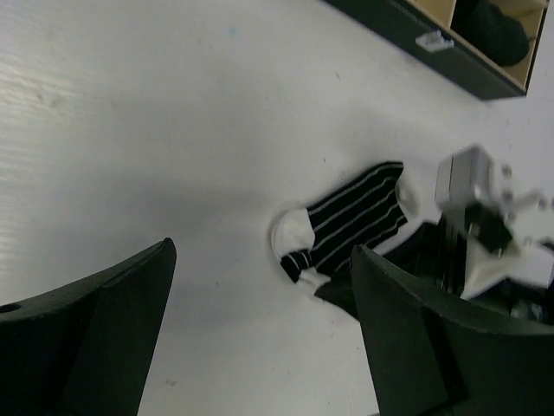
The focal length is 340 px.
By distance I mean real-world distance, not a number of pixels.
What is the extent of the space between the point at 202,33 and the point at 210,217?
13.0cm

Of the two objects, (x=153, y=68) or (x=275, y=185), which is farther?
(x=275, y=185)

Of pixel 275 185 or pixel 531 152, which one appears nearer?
pixel 275 185

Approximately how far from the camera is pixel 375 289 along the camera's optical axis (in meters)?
0.11

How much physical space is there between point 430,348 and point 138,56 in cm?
22.6

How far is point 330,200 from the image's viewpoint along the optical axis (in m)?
0.31

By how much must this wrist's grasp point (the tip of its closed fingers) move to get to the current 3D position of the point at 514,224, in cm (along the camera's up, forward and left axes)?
(1.1, 0.7, -11.7)

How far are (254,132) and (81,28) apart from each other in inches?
5.06

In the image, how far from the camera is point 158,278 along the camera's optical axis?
129 mm

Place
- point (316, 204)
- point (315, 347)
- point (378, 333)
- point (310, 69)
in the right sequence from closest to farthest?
point (378, 333), point (310, 69), point (316, 204), point (315, 347)

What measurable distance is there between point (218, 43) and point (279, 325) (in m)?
0.24

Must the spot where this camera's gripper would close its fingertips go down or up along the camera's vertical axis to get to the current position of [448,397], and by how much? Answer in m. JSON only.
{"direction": "down", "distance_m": 0.020}

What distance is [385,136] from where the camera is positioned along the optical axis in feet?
1.13

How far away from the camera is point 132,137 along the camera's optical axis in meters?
0.22

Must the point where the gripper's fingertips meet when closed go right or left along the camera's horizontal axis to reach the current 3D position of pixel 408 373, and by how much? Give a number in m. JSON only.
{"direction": "right", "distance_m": 0.039}

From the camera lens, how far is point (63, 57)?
0.637 ft

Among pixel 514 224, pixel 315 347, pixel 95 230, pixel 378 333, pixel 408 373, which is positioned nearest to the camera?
pixel 408 373

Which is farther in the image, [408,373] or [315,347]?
[315,347]

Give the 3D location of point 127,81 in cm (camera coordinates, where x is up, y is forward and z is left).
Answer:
(8.2, 21.4, 9.4)

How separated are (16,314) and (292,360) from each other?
294mm

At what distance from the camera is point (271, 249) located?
0.29 m

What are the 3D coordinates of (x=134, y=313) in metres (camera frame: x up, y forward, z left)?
(-0.033, 0.108, 0.045)

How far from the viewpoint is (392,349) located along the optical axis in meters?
0.10

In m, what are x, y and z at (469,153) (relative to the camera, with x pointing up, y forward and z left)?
(0.031, 0.185, -0.107)

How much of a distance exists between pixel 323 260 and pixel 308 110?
0.14 metres

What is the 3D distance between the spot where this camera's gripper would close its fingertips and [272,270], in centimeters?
15.2

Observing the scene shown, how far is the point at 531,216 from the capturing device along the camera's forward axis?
15.1 centimetres
